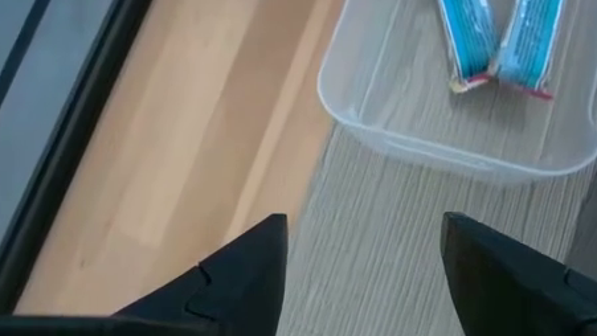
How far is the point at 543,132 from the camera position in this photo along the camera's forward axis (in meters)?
0.269

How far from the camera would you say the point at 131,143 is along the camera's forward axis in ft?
1.147

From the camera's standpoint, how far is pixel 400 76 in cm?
30.2

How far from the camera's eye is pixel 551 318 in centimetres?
6.0

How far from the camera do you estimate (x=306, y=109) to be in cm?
31.7

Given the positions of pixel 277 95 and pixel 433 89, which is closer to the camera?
pixel 433 89

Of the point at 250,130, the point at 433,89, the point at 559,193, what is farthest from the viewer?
the point at 250,130

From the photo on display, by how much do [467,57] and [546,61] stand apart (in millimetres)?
46

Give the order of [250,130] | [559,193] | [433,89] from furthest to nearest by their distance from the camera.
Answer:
[250,130], [433,89], [559,193]

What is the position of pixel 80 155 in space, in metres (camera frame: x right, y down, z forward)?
(-0.180, -0.011, 0.358)

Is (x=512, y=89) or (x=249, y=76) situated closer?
(x=512, y=89)

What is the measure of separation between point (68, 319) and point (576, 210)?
289 millimetres

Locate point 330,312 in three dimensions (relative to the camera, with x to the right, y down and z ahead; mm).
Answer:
(21, 94, 280)

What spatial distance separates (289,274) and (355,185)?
0.246 ft

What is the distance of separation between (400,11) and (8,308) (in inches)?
14.88

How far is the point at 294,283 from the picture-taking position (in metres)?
0.290

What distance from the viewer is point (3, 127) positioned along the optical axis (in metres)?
1.250

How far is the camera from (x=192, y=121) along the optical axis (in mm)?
339

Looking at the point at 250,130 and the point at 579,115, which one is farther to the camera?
the point at 250,130

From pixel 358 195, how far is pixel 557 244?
126 millimetres

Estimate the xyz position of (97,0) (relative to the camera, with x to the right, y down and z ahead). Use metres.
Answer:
(-0.594, -0.495, 1.265)

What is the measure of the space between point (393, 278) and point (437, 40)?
0.554 ft

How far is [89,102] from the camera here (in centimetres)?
35.4
